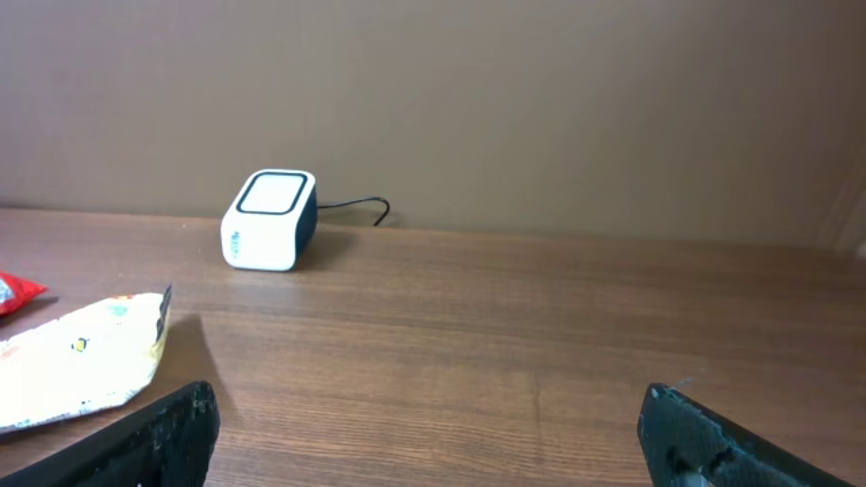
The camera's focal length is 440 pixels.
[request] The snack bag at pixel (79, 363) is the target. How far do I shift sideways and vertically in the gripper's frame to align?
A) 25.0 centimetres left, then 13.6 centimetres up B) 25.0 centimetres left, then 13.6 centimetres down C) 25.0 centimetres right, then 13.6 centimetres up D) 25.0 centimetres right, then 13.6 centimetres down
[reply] B) 25.0 centimetres left, then 13.6 centimetres down
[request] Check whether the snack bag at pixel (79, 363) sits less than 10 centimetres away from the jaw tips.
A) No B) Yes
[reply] A) No
